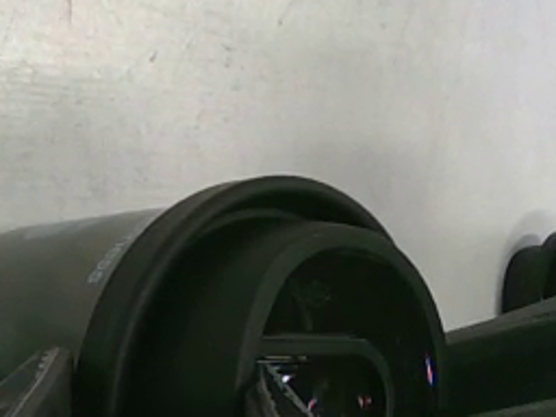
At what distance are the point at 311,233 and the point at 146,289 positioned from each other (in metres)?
0.032

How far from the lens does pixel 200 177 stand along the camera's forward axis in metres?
0.284

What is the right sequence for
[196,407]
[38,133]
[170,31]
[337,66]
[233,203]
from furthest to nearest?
[337,66] > [170,31] > [38,133] > [233,203] > [196,407]

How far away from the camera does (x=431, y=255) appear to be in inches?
16.21

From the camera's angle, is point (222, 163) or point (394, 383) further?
point (222, 163)

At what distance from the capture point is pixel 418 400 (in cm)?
17.9

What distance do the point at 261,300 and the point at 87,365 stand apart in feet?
0.103

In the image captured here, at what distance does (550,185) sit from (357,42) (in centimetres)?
21.6

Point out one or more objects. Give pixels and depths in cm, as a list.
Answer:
- lid (229, 378): 13.2 cm

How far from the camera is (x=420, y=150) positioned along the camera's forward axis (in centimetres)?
40.3

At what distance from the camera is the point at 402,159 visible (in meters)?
0.390

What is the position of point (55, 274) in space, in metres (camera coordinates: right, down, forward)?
(-0.045, 0.013, 0.167)

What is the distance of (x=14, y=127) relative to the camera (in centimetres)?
22.4

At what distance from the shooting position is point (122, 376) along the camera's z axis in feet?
0.455

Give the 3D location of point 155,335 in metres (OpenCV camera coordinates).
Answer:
(-0.021, 0.022, 0.144)

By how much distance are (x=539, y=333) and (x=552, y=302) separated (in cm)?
1.5

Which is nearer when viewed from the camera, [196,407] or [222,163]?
[196,407]

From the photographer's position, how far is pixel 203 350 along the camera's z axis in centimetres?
13.8
